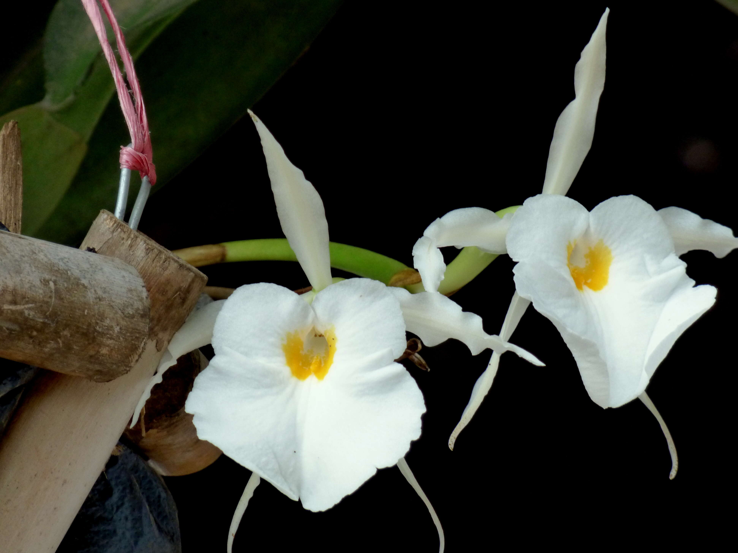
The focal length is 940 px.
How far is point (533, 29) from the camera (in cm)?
23.1
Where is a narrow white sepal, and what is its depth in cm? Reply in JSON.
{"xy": [578, 115], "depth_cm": 16.7}
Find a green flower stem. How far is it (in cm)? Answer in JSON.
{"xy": [347, 260], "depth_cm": 19.1}
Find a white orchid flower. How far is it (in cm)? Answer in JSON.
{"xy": [595, 261], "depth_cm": 15.8}
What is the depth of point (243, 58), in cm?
20.3
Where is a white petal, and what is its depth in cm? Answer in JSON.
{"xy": [310, 408], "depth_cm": 14.5}
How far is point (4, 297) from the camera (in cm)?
13.0
